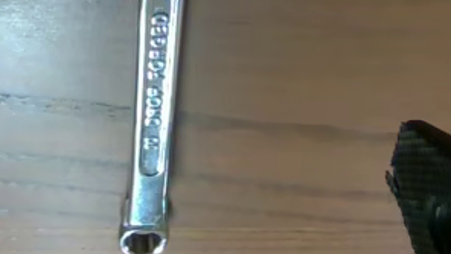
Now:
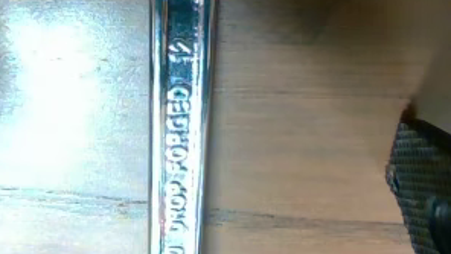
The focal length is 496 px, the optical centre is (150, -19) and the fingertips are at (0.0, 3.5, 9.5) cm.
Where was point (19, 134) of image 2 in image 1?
[33, 54]
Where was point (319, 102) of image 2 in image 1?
[265, 30]
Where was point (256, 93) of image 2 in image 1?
[219, 22]
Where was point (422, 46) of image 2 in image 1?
out of view
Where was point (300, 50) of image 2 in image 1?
out of view
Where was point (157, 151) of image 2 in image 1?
[141, 65]
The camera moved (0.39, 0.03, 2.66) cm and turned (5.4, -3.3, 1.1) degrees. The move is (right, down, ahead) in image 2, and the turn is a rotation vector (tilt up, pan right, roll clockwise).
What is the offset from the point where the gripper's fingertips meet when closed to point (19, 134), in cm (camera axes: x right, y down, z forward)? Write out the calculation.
In image 1: (33, 54)
Lens distortion: small
Corrected for the turn = (33, 54) rotated by (-5.4, 3.3, -1.1) degrees = (63, 103)
Parallax in x = 63 - 19 = 44 px
Pixels from centre = 63 - 150 = -87 px
Depth = (focal length * move right - pixels from centre * move ahead) / parallax = (496 * 0.39 - (-87) * 2.66) / 44 = (193.44 - (-231.42)) / 44 = 424.86 / 44 = 9.7 cm
Right of the camera = (x - centre x) * depth / focal length = (19 - 150) * 9.7 / 496 = -2.6 cm
Down from the camera = (y - centre y) * depth / focal length = (134 - (-19)) * 9.7 / 496 = 3.0 cm
From the fingertips = (right, down, depth) - fingertips = (-2.6, 3.0, 9.7) - (0.0, 3.5, 9.5) = (-2.6, -0.5, 0.2) cm
Between the fingers? maybe
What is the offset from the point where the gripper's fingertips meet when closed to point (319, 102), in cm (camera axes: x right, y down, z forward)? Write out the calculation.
In image 1: (265, 30)
Lens distortion: small
Corrected for the turn = (265, 30) rotated by (-5.4, 3.3, -1.1) degrees = (299, 76)
Parallax in y = 76 - 102 = -26 px
Pixels from centre = 76 - (-19) = 95 px
Depth = (focal length * move down - pixels from centre * move ahead) / parallax = (496 * 0.03 - 95 * 2.66) / (-26) = (14.88 - 252.7) / (-26) = -237.82 / (-26) = 9.1 cm
Right of the camera = (x - centre x) * depth / focal length = (319 - 150) * 9.1 / 496 = 3.1 cm
Down from the camera = (y - centre y) * depth / focal length = (102 - (-19)) * 9.1 / 496 = 2.2 cm
From the fingertips = (right, down, depth) - fingertips = (3.1, 2.2, 9.1) - (0.0, 3.5, 9.5) = (3.1, -1.3, -0.4) cm
Between the fingers? maybe
